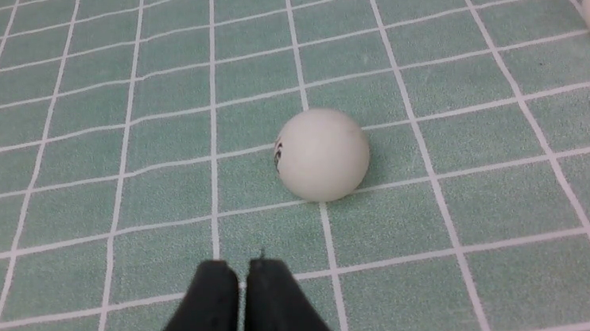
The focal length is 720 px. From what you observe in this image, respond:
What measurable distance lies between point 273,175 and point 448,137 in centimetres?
7.9

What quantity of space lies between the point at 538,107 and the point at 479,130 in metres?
0.028

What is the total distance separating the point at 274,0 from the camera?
426mm

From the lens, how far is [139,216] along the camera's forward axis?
32.2 centimetres

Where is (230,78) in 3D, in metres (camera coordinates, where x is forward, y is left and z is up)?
(0.381, 0.034, 0.046)

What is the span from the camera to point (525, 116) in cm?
32.6

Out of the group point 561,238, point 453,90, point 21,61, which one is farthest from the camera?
point 21,61

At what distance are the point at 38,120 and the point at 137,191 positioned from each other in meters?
0.092

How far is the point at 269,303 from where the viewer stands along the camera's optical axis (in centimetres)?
9.9

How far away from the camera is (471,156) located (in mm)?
315

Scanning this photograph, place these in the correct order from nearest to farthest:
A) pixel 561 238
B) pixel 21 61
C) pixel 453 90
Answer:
pixel 561 238 < pixel 453 90 < pixel 21 61

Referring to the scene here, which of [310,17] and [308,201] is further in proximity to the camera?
[310,17]

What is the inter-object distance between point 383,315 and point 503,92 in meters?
0.129

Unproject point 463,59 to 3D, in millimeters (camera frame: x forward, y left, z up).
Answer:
(359, -82, 52)

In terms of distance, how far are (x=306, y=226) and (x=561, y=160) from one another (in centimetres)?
10.7

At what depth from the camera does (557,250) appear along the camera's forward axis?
277 mm

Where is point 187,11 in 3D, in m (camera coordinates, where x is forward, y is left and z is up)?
(0.435, 0.066, 0.095)

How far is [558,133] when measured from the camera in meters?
0.317

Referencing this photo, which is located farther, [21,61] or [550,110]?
[21,61]

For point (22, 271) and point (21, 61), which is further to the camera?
point (21, 61)

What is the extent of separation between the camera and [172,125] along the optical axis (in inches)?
14.30

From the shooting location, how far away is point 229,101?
1.205 feet

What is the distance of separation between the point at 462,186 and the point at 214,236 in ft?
0.345
